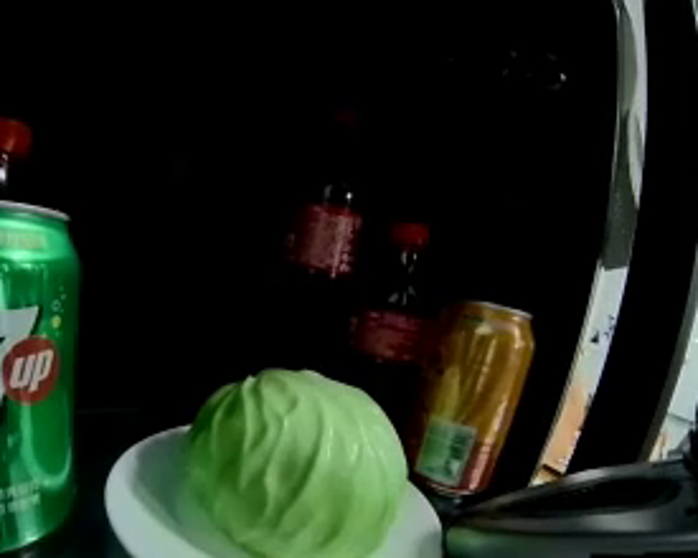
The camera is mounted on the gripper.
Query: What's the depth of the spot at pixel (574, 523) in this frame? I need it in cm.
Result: Depth: 10.9 cm.
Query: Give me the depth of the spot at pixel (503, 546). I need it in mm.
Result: 117 mm.
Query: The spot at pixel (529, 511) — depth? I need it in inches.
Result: Around 5.0 in.
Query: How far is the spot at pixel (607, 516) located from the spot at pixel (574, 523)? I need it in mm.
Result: That's roughly 12 mm.
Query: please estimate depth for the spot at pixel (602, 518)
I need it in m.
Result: Looks like 0.105 m.
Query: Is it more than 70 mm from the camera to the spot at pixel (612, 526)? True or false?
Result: True.
